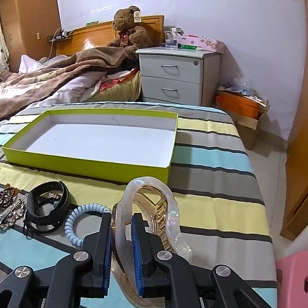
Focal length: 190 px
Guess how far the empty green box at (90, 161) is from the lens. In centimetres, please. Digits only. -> 22.0
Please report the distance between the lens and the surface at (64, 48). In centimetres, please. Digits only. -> 183.3
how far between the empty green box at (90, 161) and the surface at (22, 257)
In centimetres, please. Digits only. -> 13.7
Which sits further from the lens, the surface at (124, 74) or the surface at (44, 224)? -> surface at (124, 74)
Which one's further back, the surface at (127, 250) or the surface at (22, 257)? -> surface at (22, 257)
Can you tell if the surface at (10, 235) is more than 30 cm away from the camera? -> No.
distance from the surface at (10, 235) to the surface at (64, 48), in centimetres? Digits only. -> 233.0
